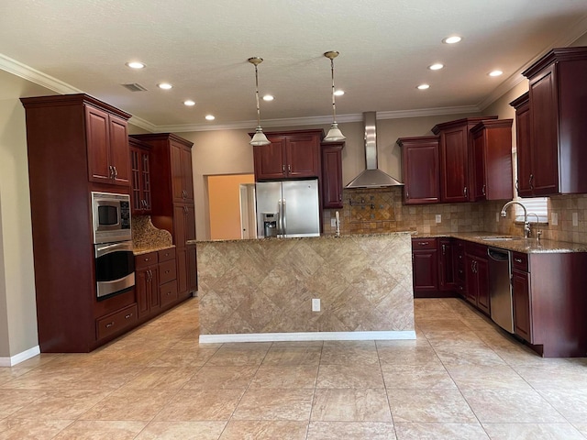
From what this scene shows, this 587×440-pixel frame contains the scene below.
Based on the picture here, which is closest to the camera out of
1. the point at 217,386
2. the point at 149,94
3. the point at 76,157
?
the point at 217,386

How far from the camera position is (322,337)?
4.17 m

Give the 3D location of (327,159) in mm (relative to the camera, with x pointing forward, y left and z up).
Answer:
(6430, -539, 957)

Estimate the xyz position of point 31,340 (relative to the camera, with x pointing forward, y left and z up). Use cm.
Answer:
(398, 254, -117)

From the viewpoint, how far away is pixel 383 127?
260 inches

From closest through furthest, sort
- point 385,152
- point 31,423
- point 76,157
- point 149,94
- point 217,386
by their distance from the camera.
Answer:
point 31,423, point 217,386, point 76,157, point 149,94, point 385,152

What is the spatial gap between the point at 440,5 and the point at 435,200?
11.7 feet

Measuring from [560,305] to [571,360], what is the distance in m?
0.44

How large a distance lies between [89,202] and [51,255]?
2.14ft

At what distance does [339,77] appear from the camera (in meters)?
4.73

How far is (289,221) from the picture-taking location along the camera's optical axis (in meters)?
6.15

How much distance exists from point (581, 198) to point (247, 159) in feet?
15.4

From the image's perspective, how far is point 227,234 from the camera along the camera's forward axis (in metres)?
9.12

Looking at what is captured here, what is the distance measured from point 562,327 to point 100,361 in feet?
13.3

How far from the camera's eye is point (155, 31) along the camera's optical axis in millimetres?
3385

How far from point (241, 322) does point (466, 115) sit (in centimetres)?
479

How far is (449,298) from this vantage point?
595cm

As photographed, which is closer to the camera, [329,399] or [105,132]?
[329,399]

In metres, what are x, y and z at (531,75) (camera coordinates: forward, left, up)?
(3.74, -2.17, 1.32)

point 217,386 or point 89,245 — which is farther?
point 89,245

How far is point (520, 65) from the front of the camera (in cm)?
459

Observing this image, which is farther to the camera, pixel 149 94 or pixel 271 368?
pixel 149 94

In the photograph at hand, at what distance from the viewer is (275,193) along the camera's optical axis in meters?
6.21
